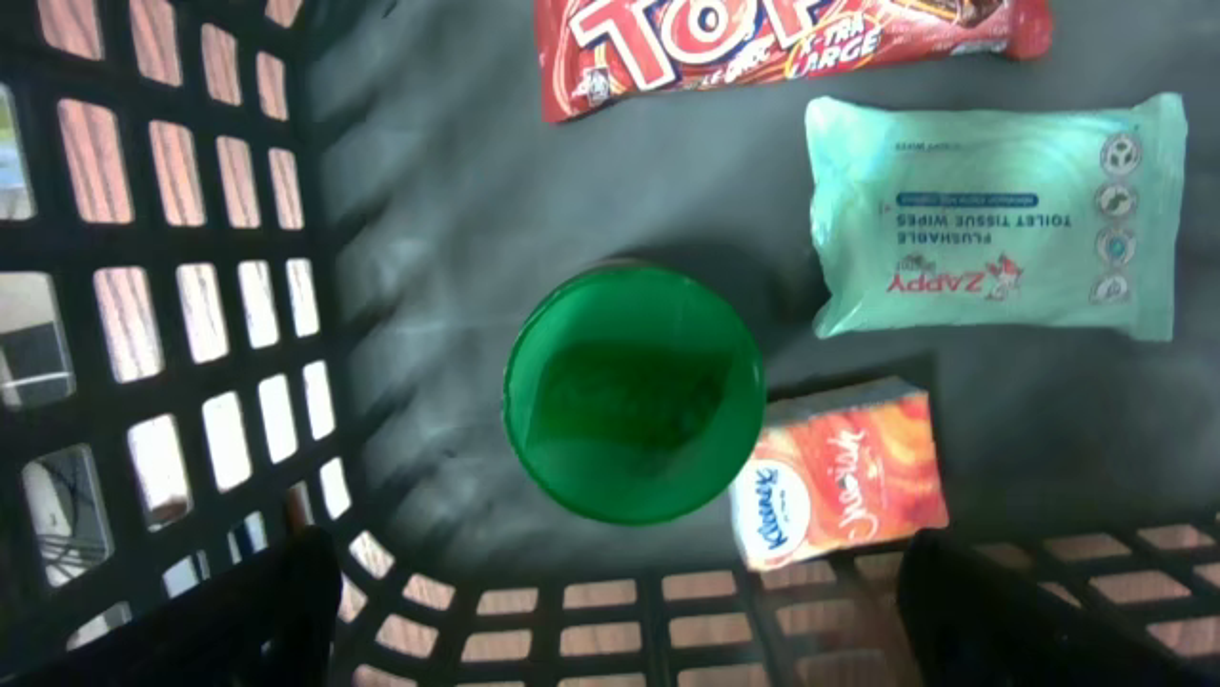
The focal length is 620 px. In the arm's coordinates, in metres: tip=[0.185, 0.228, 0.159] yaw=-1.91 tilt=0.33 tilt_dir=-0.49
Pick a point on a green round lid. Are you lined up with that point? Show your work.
Green round lid: pixel (633, 390)
Going straight down, the gripper lands at: (597, 446)
Offset right in the image ≈ 0.009 m
Offset up in the image ≈ 0.015 m
Image right, in the arm's axes = (cos(yaw), sin(yaw)) = (cos(-1.91), sin(-1.91)) = (-0.333, -0.943)
Image up, in the arm's axes = (-sin(yaw), cos(yaw)) = (0.943, -0.333)
Move = offset right · image right + offset up · image up = 0.009 · (-0.333, -0.943) + 0.015 · (0.943, -0.333) = (0.011, -0.013) m
Target = tip + move = (0.185, 0.228) + (0.011, -0.013) = (0.196, 0.215) m
Length of the move = √(0.011² + (-0.013)²) = 0.017 m
Lined up (within 0.02 m)? 0.017 < 0.02, so yes
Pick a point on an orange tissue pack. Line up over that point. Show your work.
Orange tissue pack: pixel (837, 476)
Going straight down, the gripper lands at: (597, 446)
Offset right in the image ≈ 0.086 m
Offset up in the image ≈ -0.027 m
Image right, in the arm's axes = (cos(yaw), sin(yaw)) = (cos(-1.91), sin(-1.91)) = (-0.333, -0.943)
Image up, in the arm's axes = (-sin(yaw), cos(yaw)) = (0.943, -0.333)
Move = offset right · image right + offset up · image up = 0.086 · (-0.333, -0.943) + (-0.027) · (0.943, -0.333) = (-0.054, -0.072) m
Target = tip + move = (0.185, 0.228) + (-0.054, -0.072) = (0.131, 0.156) m
Length of the move = √((-0.054)² + (-0.072)²) = 0.090 m
Lined up before the move (within 0.02 m)? 0.090 ≥ 0.02, so no
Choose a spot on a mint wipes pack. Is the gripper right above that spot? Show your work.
Mint wipes pack: pixel (992, 218)
Going straight down, the gripper lands at: (597, 446)
Offset right in the image ≈ 0.136 m
Offset up in the image ≈ 0.063 m
Image right, in the arm's axes = (cos(yaw), sin(yaw)) = (cos(-1.91), sin(-1.91)) = (-0.333, -0.943)
Image up, in the arm's axes = (-sin(yaw), cos(yaw)) = (0.943, -0.333)
Move = offset right · image right + offset up · image up = 0.136 · (-0.333, -0.943) + 0.063 · (0.943, -0.333) = (0.014, -0.149) m
Target = tip + move = (0.185, 0.228) + (0.014, -0.149) = (0.199, 0.079) m
Length of the move = √(0.014² + (-0.149)²) = 0.150 m
Lined up (within 0.02 m)? 0.150 ≥ 0.02, so no
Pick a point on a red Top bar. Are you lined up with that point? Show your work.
Red Top bar: pixel (782, 46)
Going straight down, the gripper lands at: (597, 446)
Offset right in the image ≈ 0.064 m
Offset up in the image ≈ 0.120 m
Image right, in the arm's axes = (cos(yaw), sin(yaw)) = (cos(-1.91), sin(-1.91)) = (-0.333, -0.943)
Image up, in the arm's axes = (-sin(yaw), cos(yaw)) = (0.943, -0.333)
Move = offset right · image right + offset up · image up = 0.064 · (-0.333, -0.943) + 0.120 · (0.943, -0.333) = (0.092, -0.100) m
Target = tip + move = (0.185, 0.228) + (0.092, -0.100) = (0.277, 0.128) m
Length of the move = √(0.092² + (-0.100)²) = 0.136 m
Lined up (within 0.02 m)? 0.136 ≥ 0.02, so no
